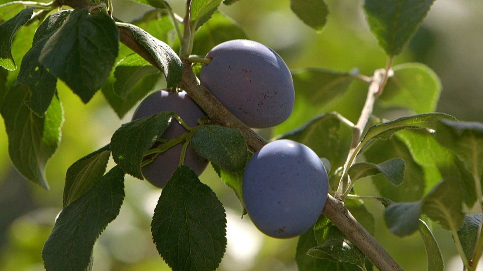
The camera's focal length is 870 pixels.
Before I pick it up, is the sunlit leaf located at (189, 223) wider than 1.5 cm? -> Yep.
How wide does the hand have to open to take the plum located at (285, 188)? (Unit: cm) Just the number. -> 3.7
Please compute the straight-line distance between the green leaf located at (36, 70) and the sunlit leaf located at (189, 223). (Unit: cm) Just the number. -> 9.4
distance camera the green leaf located at (36, 70)
(Unit: cm) Just the number. -> 37.7
In this picture, how far from the camera is the sunlit leaf located at (189, 223)? (Unit: cm) Just the number. -> 38.6
